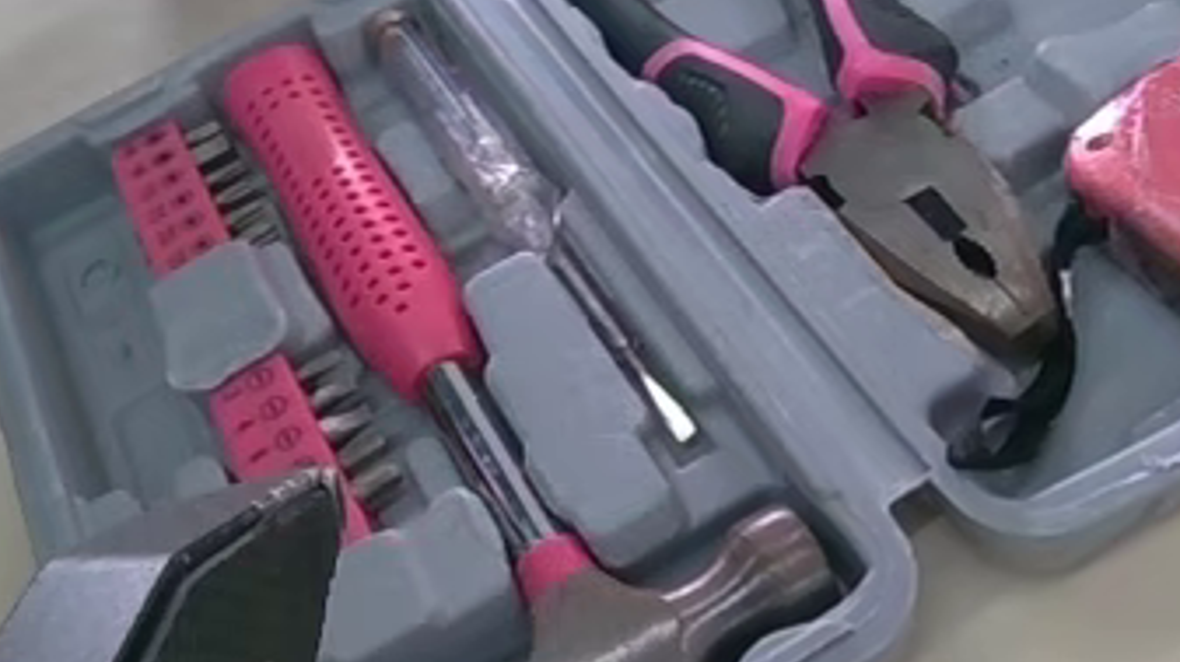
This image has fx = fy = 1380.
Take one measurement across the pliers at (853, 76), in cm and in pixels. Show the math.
True size: about 4.7 cm
Edge pixels: (742, 185), (918, 14)
Apparent size = sqrt((918 - 742)^2 + (185 - 14)^2) = 245 px
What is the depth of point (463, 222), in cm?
26.6
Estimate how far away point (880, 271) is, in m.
0.232
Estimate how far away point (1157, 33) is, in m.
0.249
